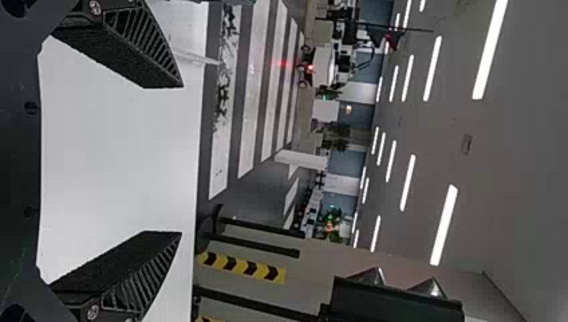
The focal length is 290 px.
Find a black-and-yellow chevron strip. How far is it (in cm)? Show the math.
Pixel: (253, 270)
Endpoints: (199, 257), (285, 277)
Apparent size = √((285 - 199)² + (277 - 257)²) = 88 px
Actual size ≈ 78.1 cm
Distance from the camera = focal length × actual size / apparent size = 290 × 78.1 / 88 = 257.4 cm
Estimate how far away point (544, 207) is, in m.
2.222
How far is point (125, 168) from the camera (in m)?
0.460
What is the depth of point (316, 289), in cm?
239.5
